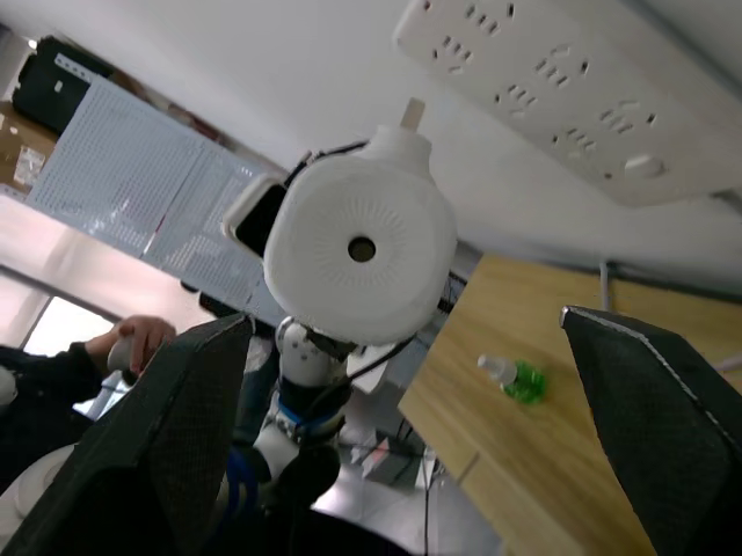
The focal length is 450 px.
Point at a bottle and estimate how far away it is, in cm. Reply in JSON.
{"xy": [522, 381], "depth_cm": 55.3}
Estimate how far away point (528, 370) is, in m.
0.562
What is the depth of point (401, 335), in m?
0.124
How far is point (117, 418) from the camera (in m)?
0.063
